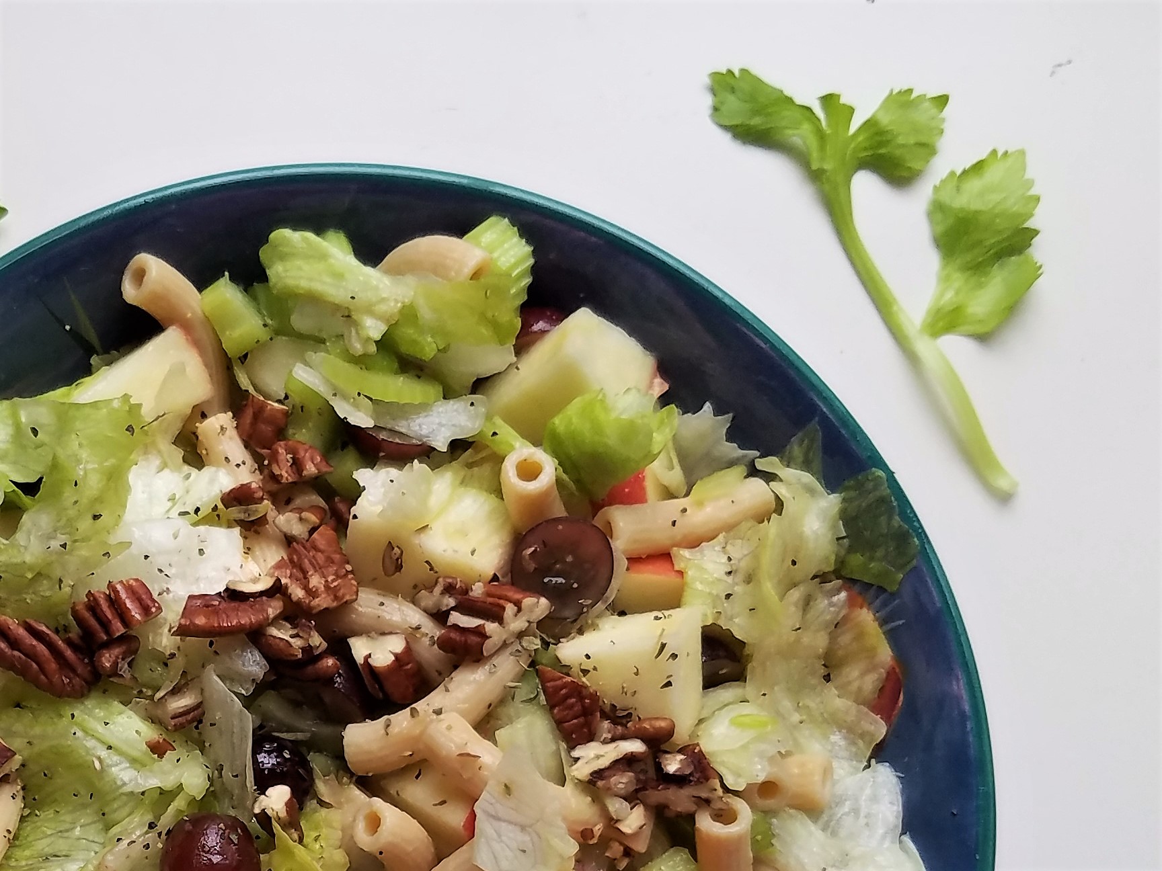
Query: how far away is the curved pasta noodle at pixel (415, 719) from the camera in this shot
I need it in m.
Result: Depth: 0.272 m.
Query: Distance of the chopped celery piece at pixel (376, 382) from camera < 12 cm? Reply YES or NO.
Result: NO
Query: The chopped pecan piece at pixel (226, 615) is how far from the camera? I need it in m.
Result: I'd estimate 0.268 m.
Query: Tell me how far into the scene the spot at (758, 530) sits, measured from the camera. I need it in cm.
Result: Looks like 29.3 cm.
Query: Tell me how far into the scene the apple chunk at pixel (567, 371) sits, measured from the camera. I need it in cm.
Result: I'd say 29.5 cm.
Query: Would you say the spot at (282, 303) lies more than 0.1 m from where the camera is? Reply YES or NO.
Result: YES
